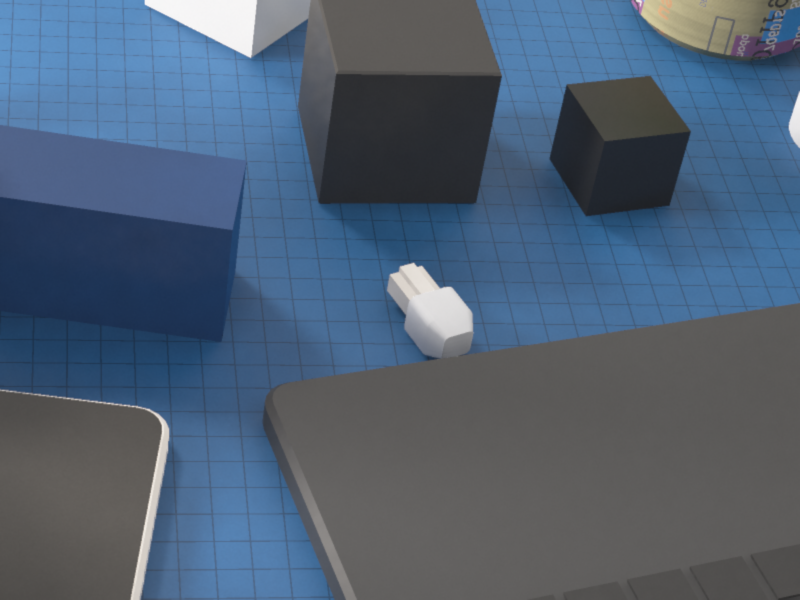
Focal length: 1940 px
<question>Test: the plug at x=432, y=313 width greater than 0.9 centimetres? Reply YES or NO.</question>
<answer>YES</answer>
<question>Range to the plug at x=432, y=313? (Unit: centimetres) Number only.</question>
<answer>58.5</answer>
